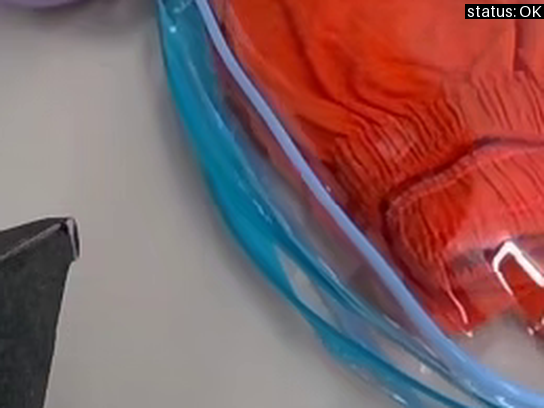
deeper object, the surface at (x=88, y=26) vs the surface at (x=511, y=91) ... the surface at (x=88, y=26)
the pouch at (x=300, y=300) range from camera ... 23.1 cm
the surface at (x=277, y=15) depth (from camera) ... 26.9 cm
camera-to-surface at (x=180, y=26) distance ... 28.1 cm
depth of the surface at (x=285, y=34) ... 26.5 cm
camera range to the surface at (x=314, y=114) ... 24.3 cm
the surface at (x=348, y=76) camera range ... 24.8 cm
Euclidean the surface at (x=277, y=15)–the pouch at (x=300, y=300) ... 9.6 cm
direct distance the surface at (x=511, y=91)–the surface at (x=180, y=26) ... 11.4 cm
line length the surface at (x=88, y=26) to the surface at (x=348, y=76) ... 11.5 cm
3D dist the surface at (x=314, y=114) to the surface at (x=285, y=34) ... 3.7 cm
